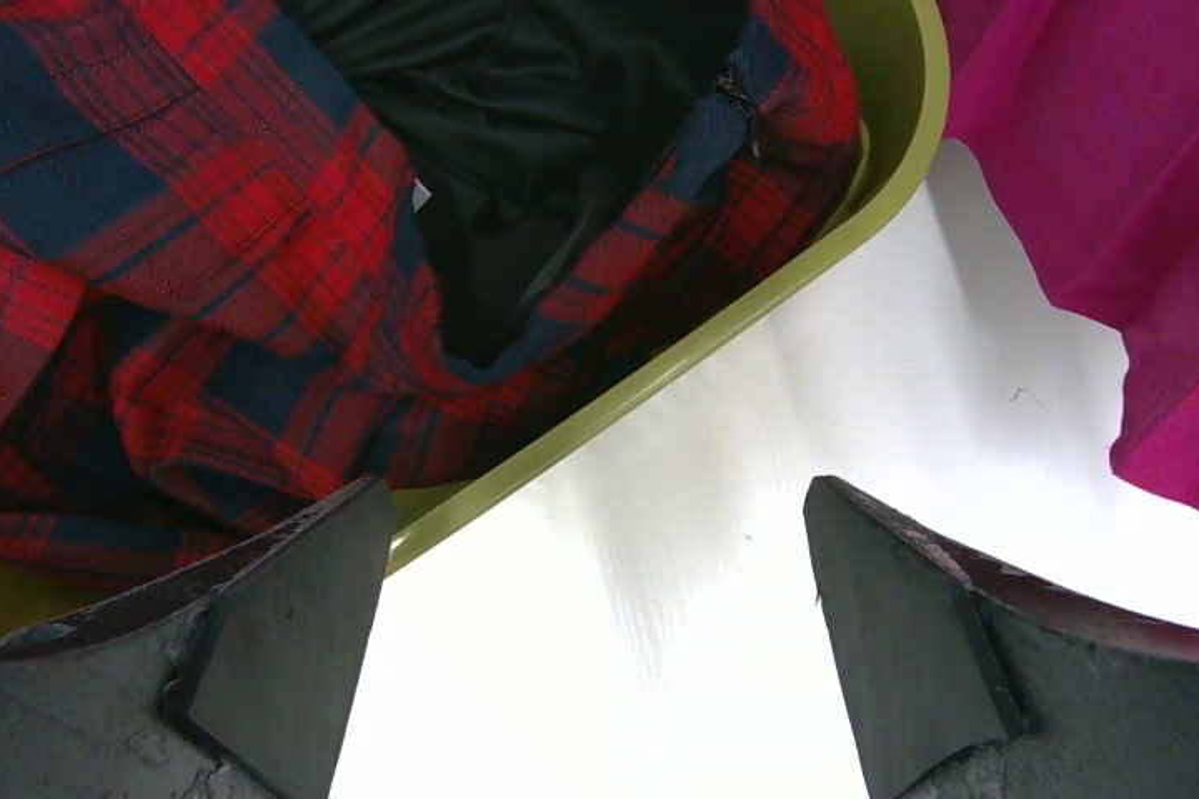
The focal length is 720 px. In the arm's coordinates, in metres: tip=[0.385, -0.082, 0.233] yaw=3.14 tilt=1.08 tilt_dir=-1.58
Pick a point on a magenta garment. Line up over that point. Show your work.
Magenta garment: pixel (1128, 100)
Going straight down, the gripper lands at: (597, 525)
Offset right in the picture ~ 0.170 m
Offset up in the picture ~ 0.125 m
Picture right, in the arm's axes = (cos(yaw), sin(yaw)) = (cos(3.14), sin(3.14)) = (-1.000, 0.002)
Picture up, in the arm's axes = (-sin(yaw), cos(yaw)) = (-0.002, -1.000)
Move = offset right * picture right + offset up * picture up = 0.170 * (-1.000, 0.002) + 0.125 * (-0.002, -1.000) = (-0.170, -0.125) m
Goal = tip + move = (0.385, -0.082) + (-0.170, -0.125) = (0.215, -0.207) m
Length of the move = sqrt((-0.170)**2 + (-0.125)**2) = 0.211 m
Lined up before moving (within 0.02 m)? 0.211 >= 0.02, so no
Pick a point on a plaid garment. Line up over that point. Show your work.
Plaid garment: pixel (167, 357)
Going straight down, the gripper lands at: (597, 525)
Offset right in the picture ~ -0.167 m
Offset up in the picture ~ 0.063 m
Picture right, in the arm's axes = (cos(yaw), sin(yaw)) = (cos(3.14), sin(3.14)) = (-1.000, 0.002)
Picture up, in the arm's axes = (-sin(yaw), cos(yaw)) = (-0.002, -1.000)
Move = offset right * picture right + offset up * picture up = -0.167 * (-1.000, 0.002) + 0.063 * (-0.002, -1.000) = (0.167, -0.063) m
Goal = tip + move = (0.385, -0.082) + (0.167, -0.063) = (0.552, -0.145) m
Length of the move = sqrt(0.167**2 + (-0.063)**2) = 0.178 m
Lined up before moving (within 0.02 m)? 0.178 >= 0.02, so no
